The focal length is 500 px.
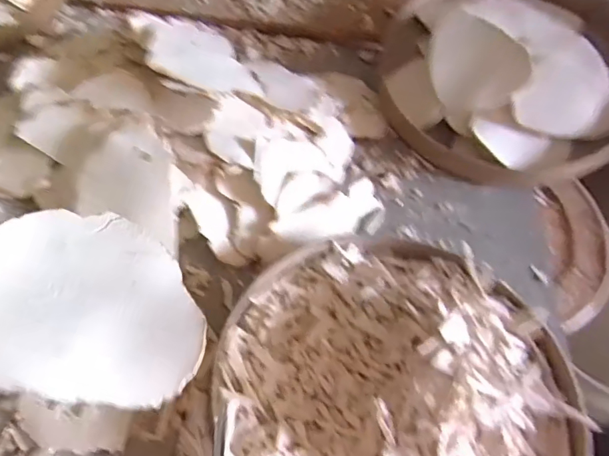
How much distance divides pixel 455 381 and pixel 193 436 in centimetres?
21.6

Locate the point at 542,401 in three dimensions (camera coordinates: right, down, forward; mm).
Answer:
(193, 142, 413)

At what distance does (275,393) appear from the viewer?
1.368 feet

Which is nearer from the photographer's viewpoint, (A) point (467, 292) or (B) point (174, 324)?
(B) point (174, 324)

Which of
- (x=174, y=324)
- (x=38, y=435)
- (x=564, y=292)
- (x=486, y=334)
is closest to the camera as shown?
(x=174, y=324)

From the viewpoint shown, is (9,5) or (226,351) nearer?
(226,351)

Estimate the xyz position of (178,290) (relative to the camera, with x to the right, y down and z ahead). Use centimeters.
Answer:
(-8.7, 4.3, 33.1)

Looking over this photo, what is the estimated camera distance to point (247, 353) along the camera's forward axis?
1.412 feet

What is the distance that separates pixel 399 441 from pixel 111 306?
0.786 ft

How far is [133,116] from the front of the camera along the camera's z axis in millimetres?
515

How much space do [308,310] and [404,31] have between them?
419 millimetres

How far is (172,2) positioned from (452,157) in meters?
0.44

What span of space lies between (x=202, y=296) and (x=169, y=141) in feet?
0.53

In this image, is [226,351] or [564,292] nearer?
[226,351]

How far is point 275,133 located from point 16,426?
373 millimetres

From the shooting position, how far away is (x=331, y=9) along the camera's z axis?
0.73m

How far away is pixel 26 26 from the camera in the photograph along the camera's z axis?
628 millimetres

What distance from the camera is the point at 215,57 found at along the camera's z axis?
0.56 metres

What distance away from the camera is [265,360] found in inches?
16.77

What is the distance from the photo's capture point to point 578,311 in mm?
533

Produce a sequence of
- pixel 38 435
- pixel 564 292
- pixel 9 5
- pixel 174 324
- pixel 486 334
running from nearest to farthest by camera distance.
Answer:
pixel 174 324 → pixel 38 435 → pixel 486 334 → pixel 564 292 → pixel 9 5

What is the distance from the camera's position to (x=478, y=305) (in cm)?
45.9

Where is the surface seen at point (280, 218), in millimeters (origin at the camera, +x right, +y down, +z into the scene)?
(-25, -9, 506)
